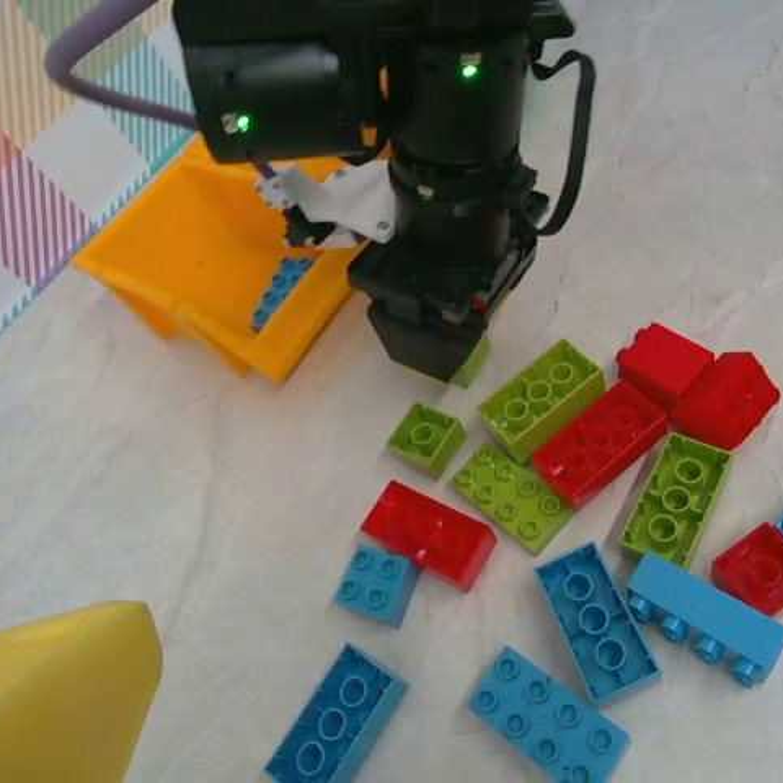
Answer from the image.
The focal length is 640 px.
fingertip distance (the blue lego) ... 40.1 cm
